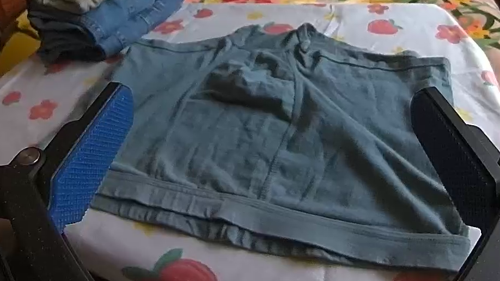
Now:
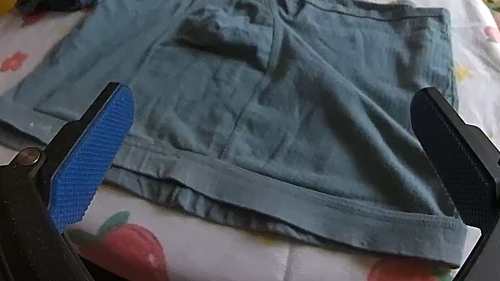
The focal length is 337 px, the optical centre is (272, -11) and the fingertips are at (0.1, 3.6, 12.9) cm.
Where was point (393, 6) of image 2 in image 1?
[399, 57]
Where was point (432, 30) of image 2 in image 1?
[435, 78]
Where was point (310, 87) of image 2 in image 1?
[332, 135]
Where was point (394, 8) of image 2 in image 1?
[400, 59]
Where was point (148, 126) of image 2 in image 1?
[190, 173]
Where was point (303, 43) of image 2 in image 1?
[323, 96]
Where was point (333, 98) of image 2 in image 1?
[353, 144]
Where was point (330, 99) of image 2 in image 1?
[350, 145]
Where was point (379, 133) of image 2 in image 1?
[393, 172]
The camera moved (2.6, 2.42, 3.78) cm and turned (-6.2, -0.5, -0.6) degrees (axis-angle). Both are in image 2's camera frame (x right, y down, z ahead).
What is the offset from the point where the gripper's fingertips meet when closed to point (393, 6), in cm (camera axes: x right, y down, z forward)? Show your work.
Match in image 1: (399, 57)
Lens distortion: too large to triangulate
Estimated depth ≈ 35.1 cm
Right of the camera ≈ 13.2 cm
Down from the camera ≈ 1.9 cm
Offset = (right, down, depth) - fingertips = (13.2, 1.9, 35.1) - (0.1, 3.6, 12.9) = (13.1, -1.7, 22.2) cm
Would closing now pinch that exact spot? no
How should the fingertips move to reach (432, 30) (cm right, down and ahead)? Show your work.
Match in image 1: (435, 78)
Lens distortion: too large to triangulate
Estimated depth ≈ 30.0 cm
Right of the camera ≈ 15.6 cm
Down from the camera ≈ 4.0 cm
Offset = (right, down, depth) - fingertips = (15.6, 4.0, 30.0) - (0.1, 3.6, 12.9) = (15.5, 0.4, 17.1) cm
Would closing now pinch that exact spot? no
